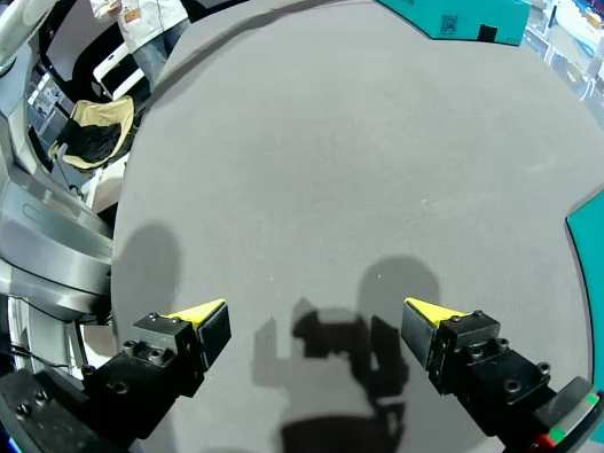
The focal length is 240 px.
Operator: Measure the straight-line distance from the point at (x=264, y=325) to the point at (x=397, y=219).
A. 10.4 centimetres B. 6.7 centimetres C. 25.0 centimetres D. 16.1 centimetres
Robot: D
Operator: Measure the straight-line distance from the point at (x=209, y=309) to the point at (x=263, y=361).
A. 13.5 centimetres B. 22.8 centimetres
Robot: A
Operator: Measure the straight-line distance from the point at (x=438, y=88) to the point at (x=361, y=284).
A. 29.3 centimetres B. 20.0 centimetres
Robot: A
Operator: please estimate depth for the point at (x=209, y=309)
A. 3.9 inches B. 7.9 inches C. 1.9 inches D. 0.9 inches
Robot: A
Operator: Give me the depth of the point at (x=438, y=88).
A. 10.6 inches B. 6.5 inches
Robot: A
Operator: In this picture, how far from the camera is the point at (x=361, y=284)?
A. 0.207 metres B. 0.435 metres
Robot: A
